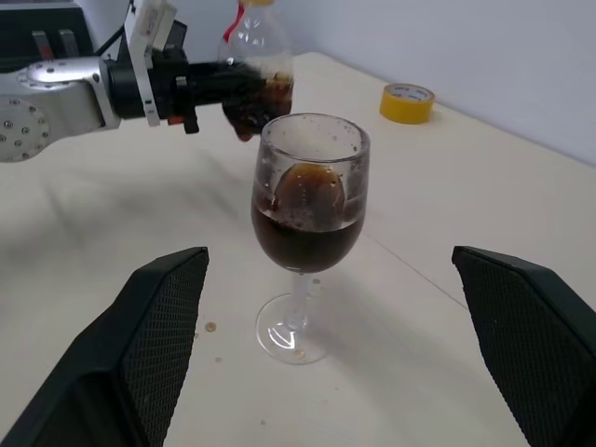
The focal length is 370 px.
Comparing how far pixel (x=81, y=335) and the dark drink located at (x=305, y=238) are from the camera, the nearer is pixel (x=81, y=335).
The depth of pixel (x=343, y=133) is 20.6 cm.
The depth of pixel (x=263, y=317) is 31.0 cm.
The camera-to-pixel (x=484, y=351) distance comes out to 8.7 cm.
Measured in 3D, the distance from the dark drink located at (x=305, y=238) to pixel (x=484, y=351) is 12.0 cm.
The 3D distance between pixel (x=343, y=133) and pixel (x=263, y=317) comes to 17.5 cm.
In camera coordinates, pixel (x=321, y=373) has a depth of 27.5 cm.
